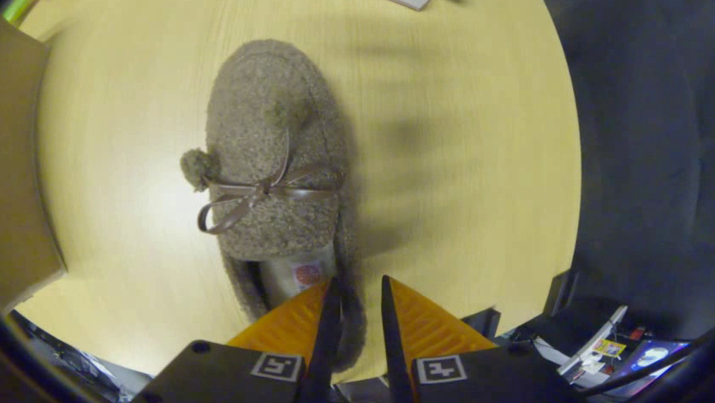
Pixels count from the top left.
Q1. Roughly how much farther back than pixel 207,351 is the fuzzy brown shoe at 274,156? Give it in inches. Answer in JSON.
A1. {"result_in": 2.2}

Q2. What's farther from the viewpoint: pixel 205,108 or pixel 585,25? Answer in JSON.
A2. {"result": "pixel 585,25"}

Q3. Estimate the distance between the camera and pixel 592,212. Give it in inches. Answer in JSON.
A3. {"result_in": 26.0}

Q4. Pixel 535,225 or pixel 198,99, which one's closer? Answer in JSON.
A4. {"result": "pixel 198,99"}

Q5. From this vantage point, how far off is pixel 241,317? Give it in inches. Answer in JSON.
A5. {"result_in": 8.3}

Q6. what's the real distance the fuzzy brown shoe at 274,156 to pixel 592,212
Give it in inches. Answer in JSON.
A6. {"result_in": 37.2}

Q7. Can you measure pixel 585,25 to pixel 207,351? Give it in inches. Answer in JSON.
A7. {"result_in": 39.6}

Q8. Give the 3D distance separating pixel 205,108 and pixel 198,99. Give it in inches. Answer in JSON.
A8. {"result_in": 0.4}

